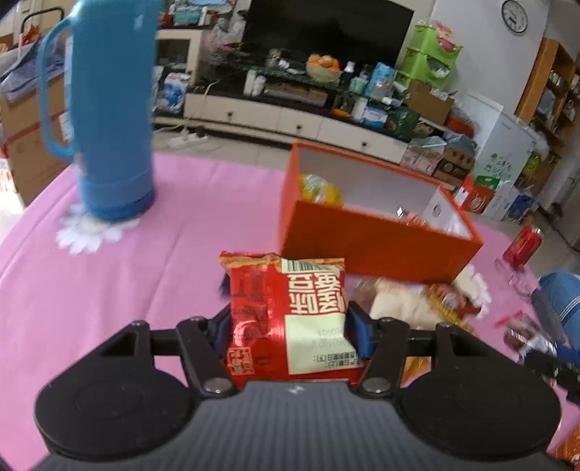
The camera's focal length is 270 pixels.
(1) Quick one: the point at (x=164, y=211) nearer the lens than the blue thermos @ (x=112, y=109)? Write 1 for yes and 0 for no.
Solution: 0
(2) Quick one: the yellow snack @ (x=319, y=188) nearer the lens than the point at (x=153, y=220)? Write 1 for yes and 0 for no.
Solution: 0
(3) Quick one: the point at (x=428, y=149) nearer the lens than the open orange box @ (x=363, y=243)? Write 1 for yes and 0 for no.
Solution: 0
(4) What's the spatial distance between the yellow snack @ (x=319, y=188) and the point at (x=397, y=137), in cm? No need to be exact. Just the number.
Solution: 135
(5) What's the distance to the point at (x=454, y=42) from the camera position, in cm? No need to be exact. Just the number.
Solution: 132
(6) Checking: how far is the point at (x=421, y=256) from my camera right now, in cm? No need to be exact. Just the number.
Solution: 34
